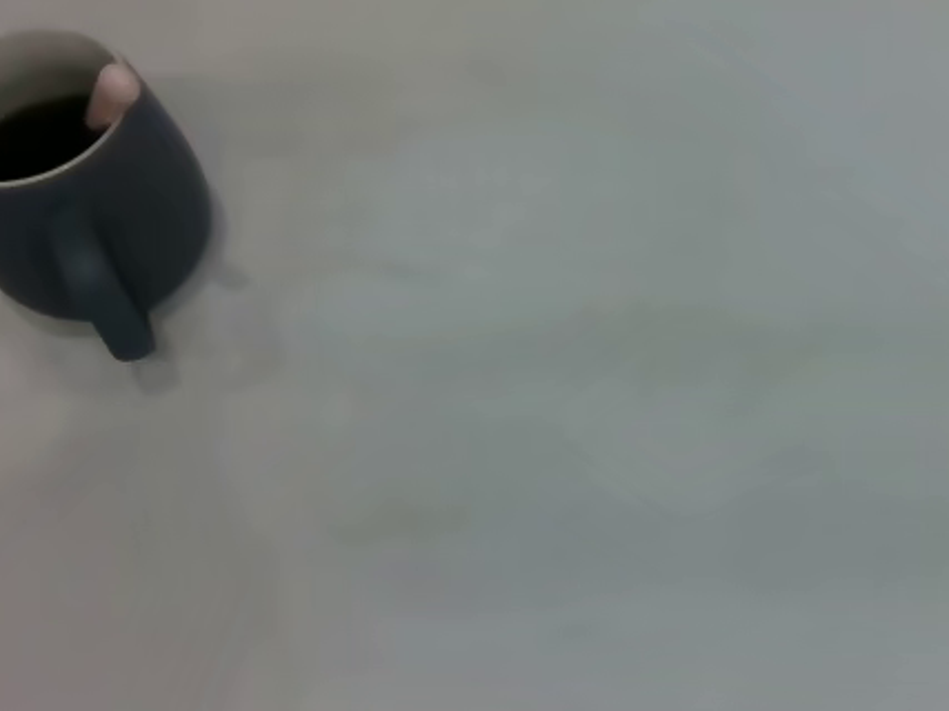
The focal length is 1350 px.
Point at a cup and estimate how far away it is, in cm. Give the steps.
Pixel: (81, 201)
Opposite edges: (91, 38), (91, 323)
Size in the image = 323 − 38 = 285 px
Real size ≈ 11.0 cm
Depth = focal length × real size ÷ size in the image = 1350 × 11.0 ÷ 285 = 52.1 cm
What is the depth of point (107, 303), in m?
0.51
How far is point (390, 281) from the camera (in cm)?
56.0
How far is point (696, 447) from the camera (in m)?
0.52
